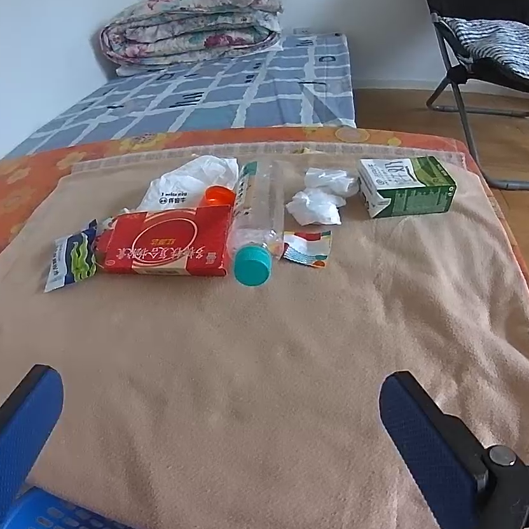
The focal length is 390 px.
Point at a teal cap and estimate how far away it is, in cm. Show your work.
Location: (251, 268)
Edges: (249, 285), (254, 245)
Apparent size = √((254 − 249)² + (285 − 245)²) = 40 px
Real size ≈ 3.5 cm
Depth = focal length × real size / apparent size = 390 × 3.5 / 40 = 34.1 cm
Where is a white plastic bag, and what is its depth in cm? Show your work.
Location: (180, 188)
Edges: (137, 210), (237, 162)
Apparent size = √((237 − 137)² + (210 − 162)²) = 111 px
Real size ≈ 14.2 cm
Depth = focal length × real size / apparent size = 390 × 14.2 / 111 = 49.9 cm
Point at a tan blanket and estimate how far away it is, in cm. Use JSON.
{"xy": [219, 423], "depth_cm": 27.9}
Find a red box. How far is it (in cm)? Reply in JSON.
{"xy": [170, 242], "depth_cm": 40.9}
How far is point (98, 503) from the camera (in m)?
0.246
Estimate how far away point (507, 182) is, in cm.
93.6
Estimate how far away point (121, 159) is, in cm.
65.6
